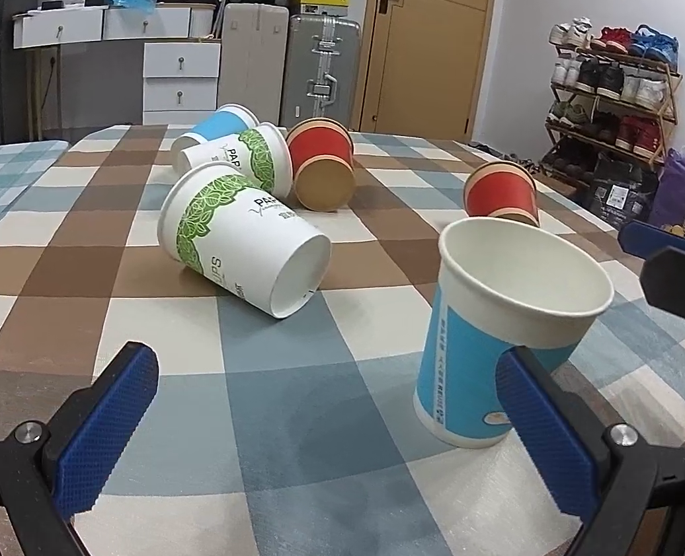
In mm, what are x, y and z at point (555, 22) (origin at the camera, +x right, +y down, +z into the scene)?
(1318, -1485, 1842)

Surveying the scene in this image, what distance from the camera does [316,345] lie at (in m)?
0.214

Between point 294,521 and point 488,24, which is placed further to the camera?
point 488,24

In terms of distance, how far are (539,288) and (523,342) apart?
0.189 ft

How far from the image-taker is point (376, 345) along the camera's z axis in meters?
0.221

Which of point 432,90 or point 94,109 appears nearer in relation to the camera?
point 94,109

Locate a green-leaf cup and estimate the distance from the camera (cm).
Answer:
(239,237), 20.4 cm

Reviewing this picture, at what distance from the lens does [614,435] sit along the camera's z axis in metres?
0.070

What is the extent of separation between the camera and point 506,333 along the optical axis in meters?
0.126

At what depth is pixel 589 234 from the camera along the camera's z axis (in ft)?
1.386

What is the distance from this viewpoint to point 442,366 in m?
0.152

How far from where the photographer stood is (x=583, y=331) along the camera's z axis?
0.410ft

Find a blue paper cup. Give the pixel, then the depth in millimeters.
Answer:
(494,336), 128 millimeters

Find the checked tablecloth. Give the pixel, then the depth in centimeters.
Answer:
[270,409], 17.3 centimeters

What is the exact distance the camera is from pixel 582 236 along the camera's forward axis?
41.4 centimetres

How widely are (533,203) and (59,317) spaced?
0.351 meters

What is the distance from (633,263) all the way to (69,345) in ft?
1.667

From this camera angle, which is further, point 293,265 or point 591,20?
point 591,20

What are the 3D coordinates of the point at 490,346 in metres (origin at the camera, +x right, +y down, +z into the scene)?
(0.050, 0.024, 0.131)

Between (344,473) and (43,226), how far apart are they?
11.61 inches
